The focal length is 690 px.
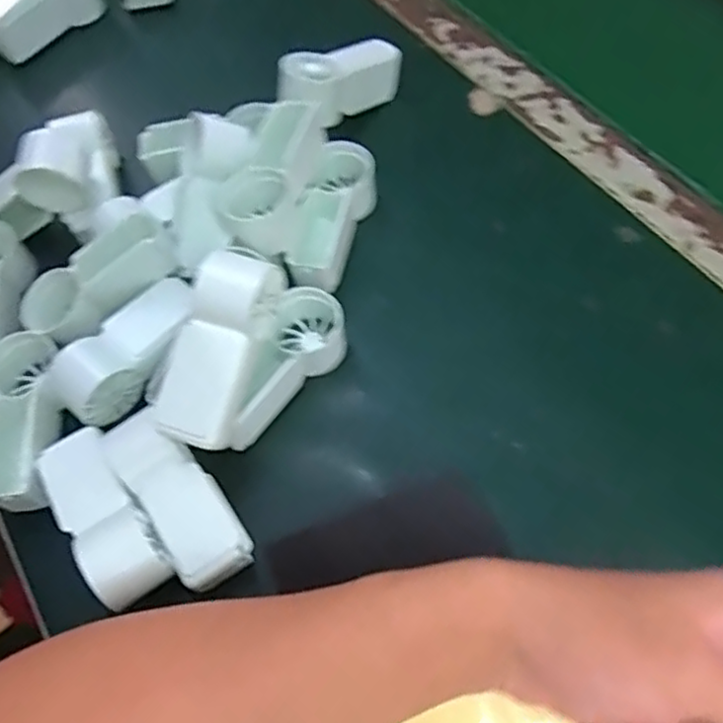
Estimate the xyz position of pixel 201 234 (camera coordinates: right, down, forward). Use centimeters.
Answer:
(-9.2, -7.3, 39.3)

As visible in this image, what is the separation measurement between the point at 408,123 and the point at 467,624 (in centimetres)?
34.1

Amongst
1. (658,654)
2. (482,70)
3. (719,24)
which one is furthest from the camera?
(719,24)

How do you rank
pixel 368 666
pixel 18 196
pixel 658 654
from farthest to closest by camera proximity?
1. pixel 18 196
2. pixel 368 666
3. pixel 658 654

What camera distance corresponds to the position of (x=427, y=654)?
0.844ft

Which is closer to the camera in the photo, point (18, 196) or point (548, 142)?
point (18, 196)

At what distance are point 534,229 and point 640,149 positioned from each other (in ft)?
0.348

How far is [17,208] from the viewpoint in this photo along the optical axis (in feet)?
1.327

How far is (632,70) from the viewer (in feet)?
1.905

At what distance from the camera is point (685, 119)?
590 mm

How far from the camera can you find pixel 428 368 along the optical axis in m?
0.381

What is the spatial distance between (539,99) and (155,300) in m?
0.294

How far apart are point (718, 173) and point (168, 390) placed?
51.7 cm

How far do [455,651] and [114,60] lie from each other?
21.26 inches

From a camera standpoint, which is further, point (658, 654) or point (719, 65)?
point (719, 65)

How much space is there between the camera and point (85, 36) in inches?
21.82

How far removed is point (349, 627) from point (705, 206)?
338 millimetres

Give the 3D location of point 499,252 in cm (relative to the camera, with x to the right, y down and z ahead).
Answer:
(8.4, -6.7, 42.0)

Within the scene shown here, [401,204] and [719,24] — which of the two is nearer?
[401,204]

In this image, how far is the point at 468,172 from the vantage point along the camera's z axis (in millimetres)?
451

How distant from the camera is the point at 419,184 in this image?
44.8cm

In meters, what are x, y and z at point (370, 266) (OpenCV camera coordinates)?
(0.006, -0.058, 0.420)

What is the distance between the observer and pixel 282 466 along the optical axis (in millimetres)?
358
